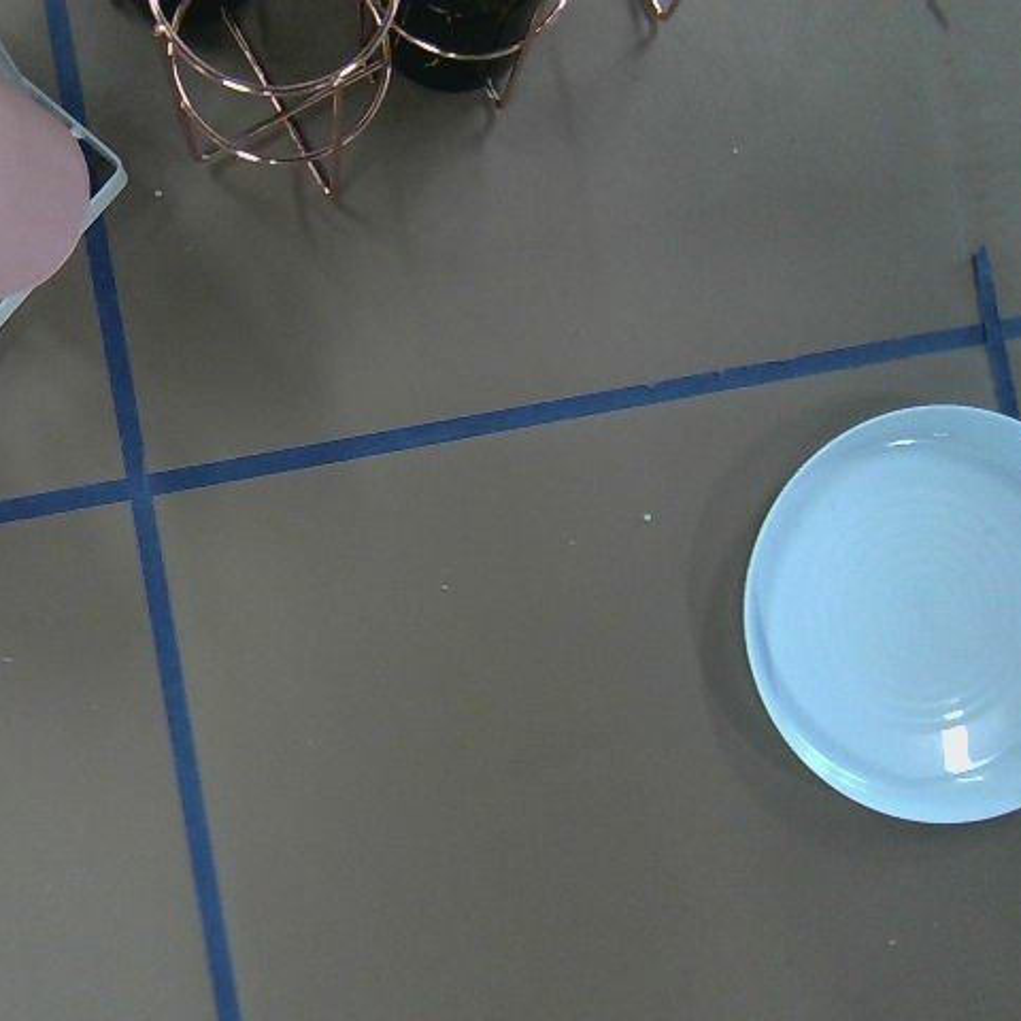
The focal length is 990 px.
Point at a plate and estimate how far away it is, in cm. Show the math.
Pixel: (898, 583)
Opposite edges: (898, 411), (898, 815)
Size in the image = 815 - 411 = 404 px
Physical size ≈ 18.2 cm
Distance from the camera = focal length · physical size / size in the image = 990 · 18.2 / 404 = 44.6 cm
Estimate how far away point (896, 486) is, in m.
0.456
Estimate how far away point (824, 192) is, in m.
0.463
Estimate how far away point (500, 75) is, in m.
0.449
